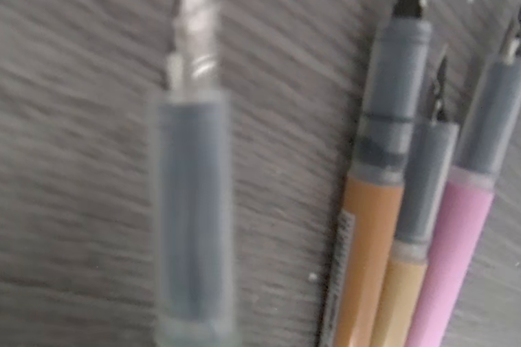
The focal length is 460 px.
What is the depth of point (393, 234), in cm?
10.1
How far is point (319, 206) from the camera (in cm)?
10.2
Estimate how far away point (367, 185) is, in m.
0.10
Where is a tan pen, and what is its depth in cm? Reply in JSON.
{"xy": [400, 53], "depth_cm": 9.0}
